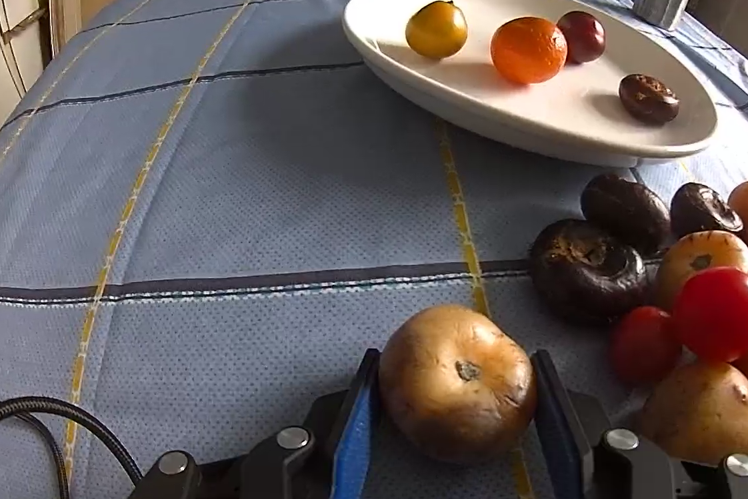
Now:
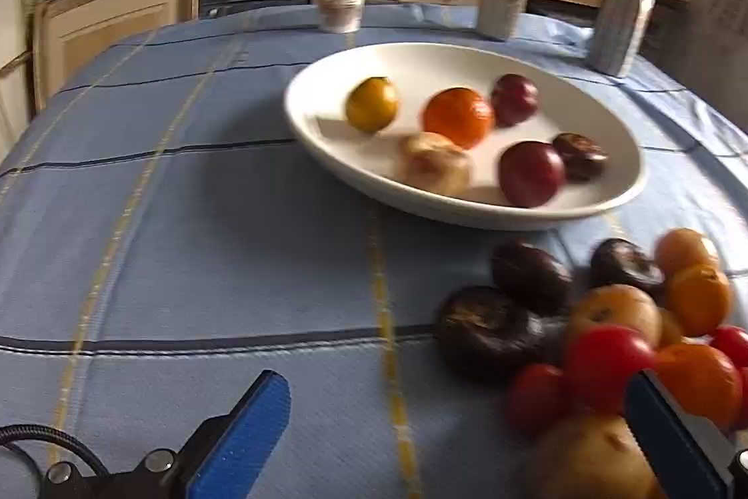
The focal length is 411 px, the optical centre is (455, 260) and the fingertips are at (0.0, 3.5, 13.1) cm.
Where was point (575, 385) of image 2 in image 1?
[683, 333]
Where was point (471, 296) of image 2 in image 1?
[570, 230]
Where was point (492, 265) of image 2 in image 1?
[583, 199]
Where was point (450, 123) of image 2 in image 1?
[524, 52]
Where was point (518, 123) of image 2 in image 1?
[585, 62]
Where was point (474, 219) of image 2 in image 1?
[567, 149]
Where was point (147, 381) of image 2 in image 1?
[186, 327]
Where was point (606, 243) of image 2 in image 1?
[689, 187]
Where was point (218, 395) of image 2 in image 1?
[276, 341]
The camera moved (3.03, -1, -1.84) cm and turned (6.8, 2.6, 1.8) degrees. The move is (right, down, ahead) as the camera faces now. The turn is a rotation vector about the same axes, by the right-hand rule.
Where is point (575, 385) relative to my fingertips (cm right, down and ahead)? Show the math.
Match in image 1: (683, 333)
Lens distortion: too large to triangulate
Depth by eye ≈ 12.3 cm
Right of the camera ≈ 3.8 cm
Down from the camera ≈ 4.0 cm
From the fingertips = (right, down, depth) - fingertips = (3.8, 4.0, 12.3) - (0.0, 3.5, 13.1) = (3.8, 0.5, -0.8) cm
Between the fingers? maybe
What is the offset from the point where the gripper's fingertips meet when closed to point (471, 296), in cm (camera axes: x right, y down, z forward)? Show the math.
Match in image 1: (570, 230)
Lens distortion: small
Without the rotation = (570, 230) rotated by (-6.8, -2.6, -1.8) degrees = (550, 276)
Disparity in x = 550 - 471 = 79 px
Pixels from centre = 550 - 455 = 95 px
Depth = (focal length × move right - pixels from centre × move ahead) / disparity = (411 × 3.03 - 95 × (-1.84)) / 79 = (1245.33 - (-174.8)) / 79 = 1420.13 / 79 = 18.0 cm
Right of the camera = (x - centre x) × depth / focal length = (471 - 455) × 18.0 / 411 = 0.7 cm
Down from the camera = (y - centre y) × depth / focal length = (296 - 260) × 18.0 / 411 = 1.6 cm
From the fingertips = (right, down, depth) - fingertips = (0.7, 1.6, 18.0) - (0.0, 3.5, 13.1) = (0.7, -1.9, 4.9) cm
Between the fingers? no
